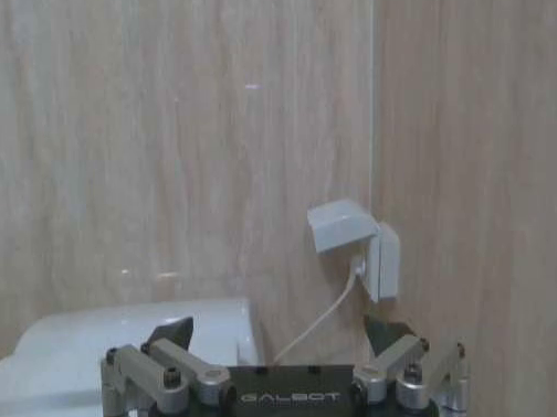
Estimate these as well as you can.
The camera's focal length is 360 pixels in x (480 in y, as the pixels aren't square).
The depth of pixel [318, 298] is 76 cm.
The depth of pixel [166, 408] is 12 cm.
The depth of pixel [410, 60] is 55 cm.
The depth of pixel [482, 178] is 39 cm.
